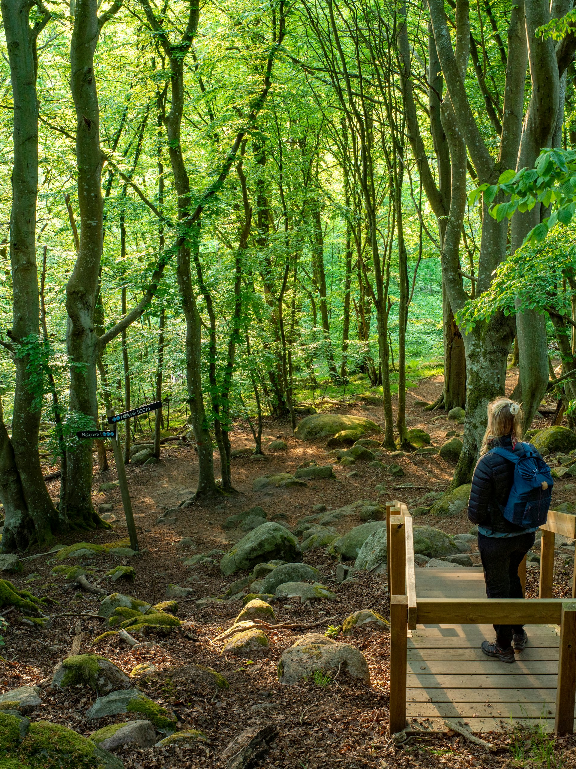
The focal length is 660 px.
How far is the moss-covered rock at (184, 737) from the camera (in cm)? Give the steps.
Edges: (154, 746), (207, 737)
Actual size ~ 33.0 cm
Apparent size = sqrt((207 - 154)**2 + (746 - 737)**2) = 54 px
Depth = focal length * actual size / apparent size = 660 * 33.0 / 54 = 403.3 cm
